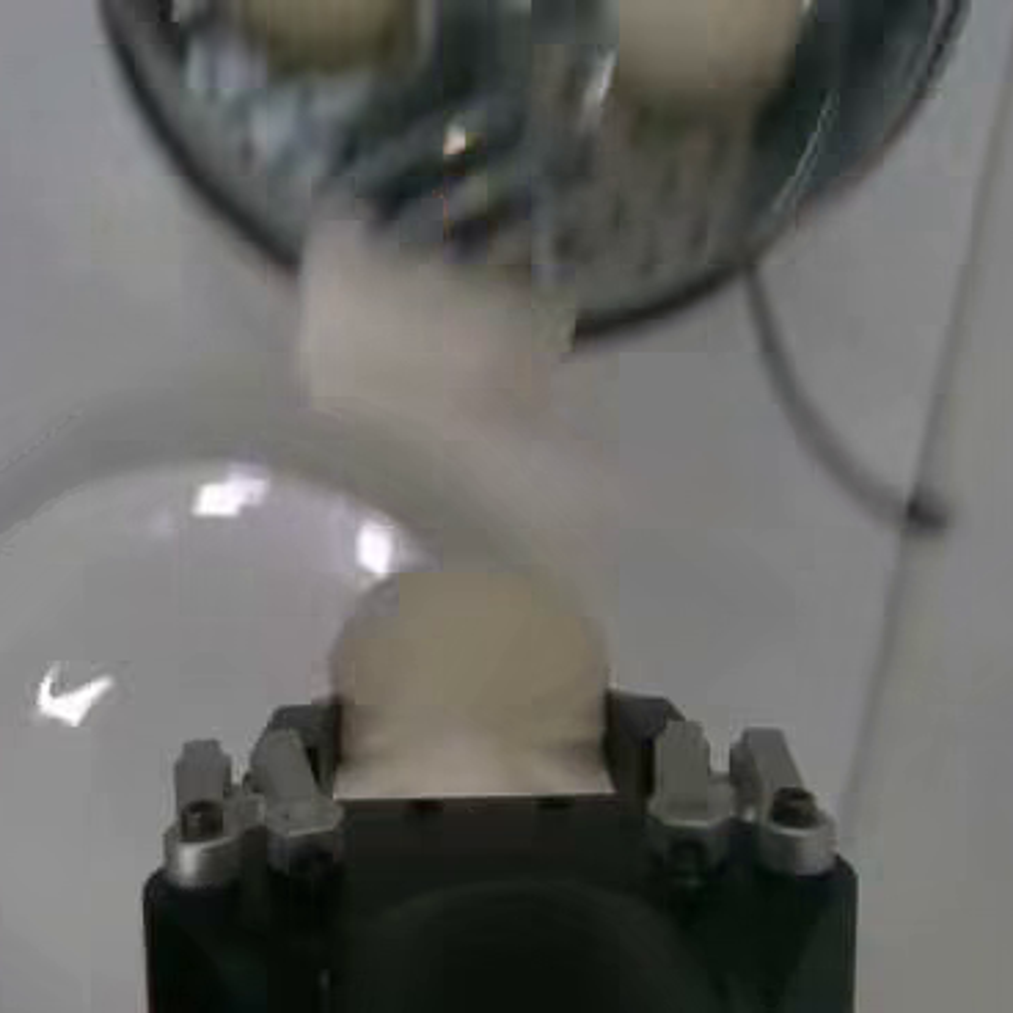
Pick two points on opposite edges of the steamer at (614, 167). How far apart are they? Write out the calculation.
Actual span ~ 23.1 cm
Edge pixels: (177, 167), (871, 167)
Apparent span = 871 - 177 = 694 px
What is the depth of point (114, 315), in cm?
45.9
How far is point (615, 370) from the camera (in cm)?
49.8
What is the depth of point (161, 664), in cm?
44.8
